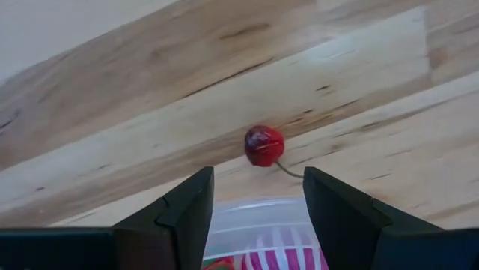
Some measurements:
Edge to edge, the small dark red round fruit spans 0.020 m.
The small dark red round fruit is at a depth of 0.125 m.
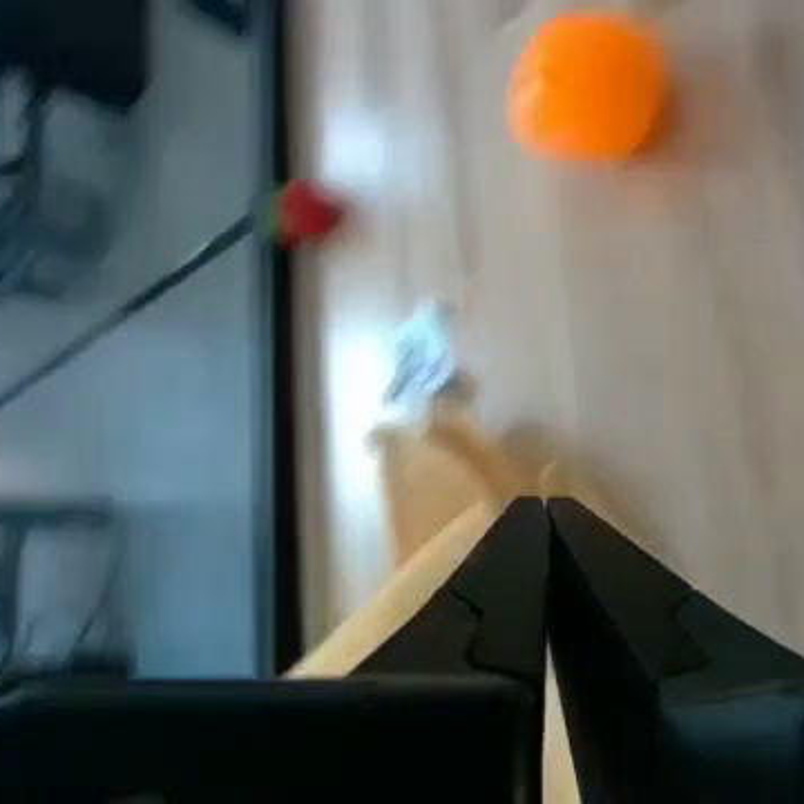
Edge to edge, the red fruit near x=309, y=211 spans 0.036 m.
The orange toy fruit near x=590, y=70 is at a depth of 0.244 m.
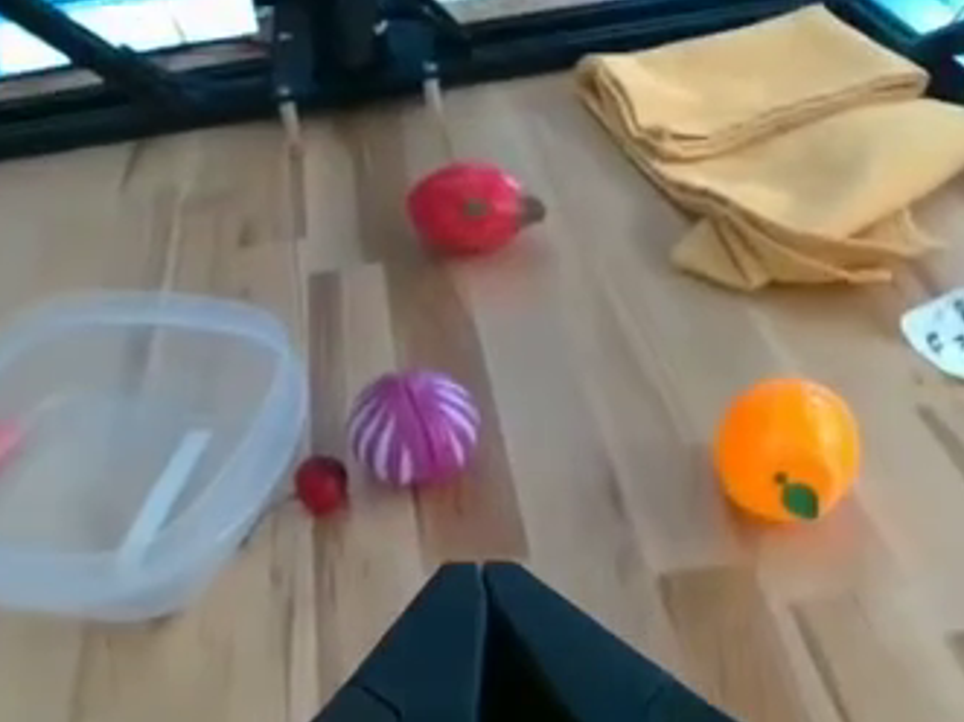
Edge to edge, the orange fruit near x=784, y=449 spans 0.053 m.
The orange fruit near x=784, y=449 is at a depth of 0.356 m.
